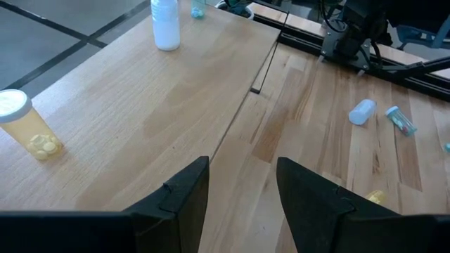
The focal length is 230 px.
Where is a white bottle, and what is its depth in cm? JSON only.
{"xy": [166, 13], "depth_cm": 27.0}
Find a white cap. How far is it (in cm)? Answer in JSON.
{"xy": [16, 105], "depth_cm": 15.3}
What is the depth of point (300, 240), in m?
0.082
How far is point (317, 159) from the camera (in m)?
0.410
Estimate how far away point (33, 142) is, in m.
0.179
